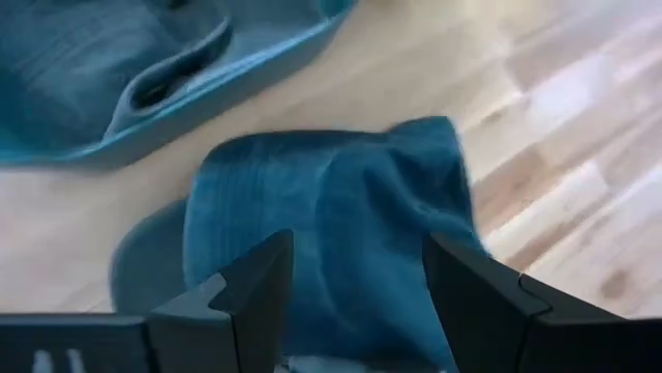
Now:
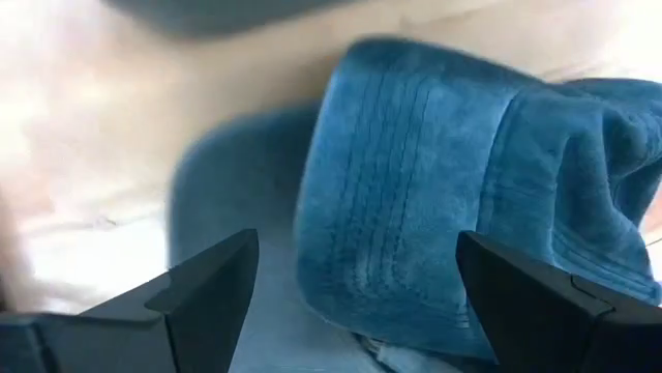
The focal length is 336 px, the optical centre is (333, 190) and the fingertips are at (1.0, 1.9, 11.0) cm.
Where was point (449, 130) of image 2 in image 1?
[284, 190]
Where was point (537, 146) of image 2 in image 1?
[347, 186]
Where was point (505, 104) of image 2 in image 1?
[329, 160]
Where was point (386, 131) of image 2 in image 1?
[237, 202]
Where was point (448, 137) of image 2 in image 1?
[285, 194]
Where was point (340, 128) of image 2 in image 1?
[203, 210]
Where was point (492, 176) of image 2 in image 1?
[319, 213]
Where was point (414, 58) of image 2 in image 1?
[257, 146]
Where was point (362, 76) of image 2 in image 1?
[216, 169]
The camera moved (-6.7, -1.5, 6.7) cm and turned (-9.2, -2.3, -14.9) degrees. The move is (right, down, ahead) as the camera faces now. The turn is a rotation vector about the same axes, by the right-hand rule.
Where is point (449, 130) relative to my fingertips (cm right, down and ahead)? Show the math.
In image 1: (284, 190)
Lens distortion: small
With the camera's turn undone = (284, 190) rotated by (9.2, 2.3, 14.9) degrees = (306, 125)
Disparity in x = 306 - 449 = -143 px
Pixels from centre = 306 - 333 = -27 px
Depth = (focal length · move right - pixels from centre · move ahead) / disparity = (336 · (-6.7) - (-27) · 6.7) / (-143) = (-2251.2 - (-180.9)) / (-143) = -2070.3 / (-143) = 14.5 cm
Right of the camera = (x - centre x) · depth / focal length = (449 - 333) · 14.5 / 336 = 5.0 cm
Down from the camera = (y - centre y) · depth / focal length = (130 - 190) · 14.5 / 336 = -2.6 cm
From the fingertips = (right, down, depth) - fingertips = (5.0, -2.6, 14.5) - (1.0, 1.9, 11.0) = (4.0, -4.5, 3.5) cm
Would the fingertips close on that exact spot? no
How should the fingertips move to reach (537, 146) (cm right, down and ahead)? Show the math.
In image 1: (347, 186)
Lens distortion: small
With the camera's turn undone = (347, 186) rotated by (9.2, 2.3, 14.9) degrees = (368, 138)
Disparity in x = 368 - 537 = -169 px
Pixels from centre = 368 - 333 = 35 px
Depth = (focal length · move right - pixels from centre · move ahead) / disparity = (336 · (-6.7) - 35 · 6.7) / (-169) = (-2251.2 - 234.5) / (-169) = -2485.7 / (-169) = 14.7 cm
Right of the camera = (x - centre x) · depth / focal length = (537 - 333) · 14.7 / 336 = 8.9 cm
Down from the camera = (y - centre y) · depth / focal length = (146 - 190) · 14.7 / 336 = -1.9 cm
From the fingertips = (right, down, depth) - fingertips = (8.9, -1.9, 14.7) - (1.0, 1.9, 11.0) = (7.9, -3.8, 3.7) cm
Would the fingertips close on that exact spot? no
